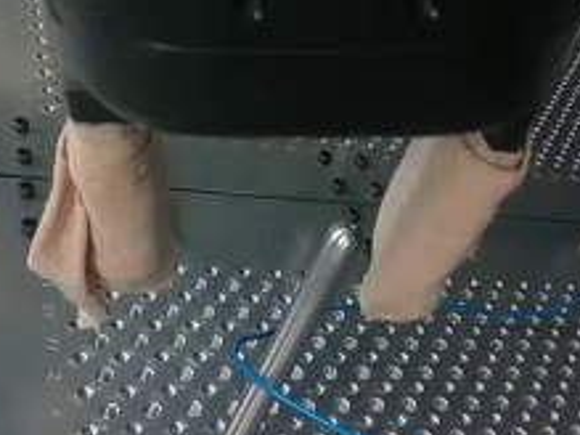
Operator: Please determine how far apart the metal post at (282,356) and the point at (218,415) are. Measure in centimeters. Digits only.
Robot: 10.6
Operator: How far is the point at (271,306) from me, looking through this camera in centimeters? Digits only.
Robot: 44.9
Operator: What is the depth value of the point at (382,163) in centimeters? Digits only.
Robot: 60.6
